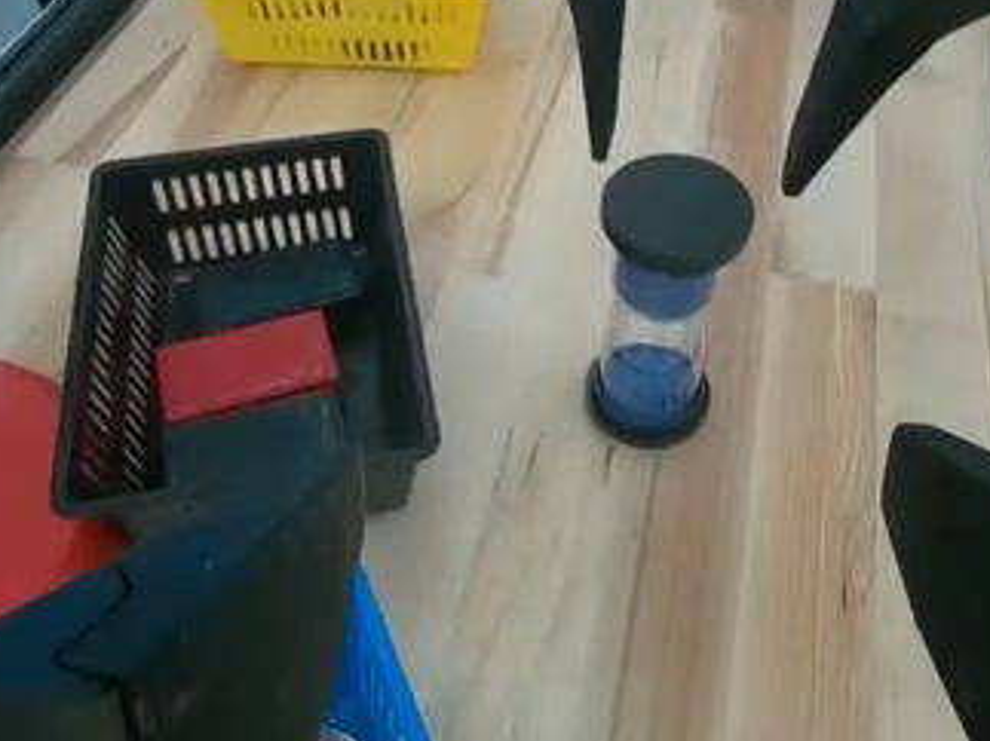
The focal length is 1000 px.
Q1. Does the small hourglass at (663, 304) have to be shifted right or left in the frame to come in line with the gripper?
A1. left

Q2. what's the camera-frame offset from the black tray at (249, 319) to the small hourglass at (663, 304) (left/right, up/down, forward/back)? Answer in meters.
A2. right 0.149 / up 0.006 / back 0.071

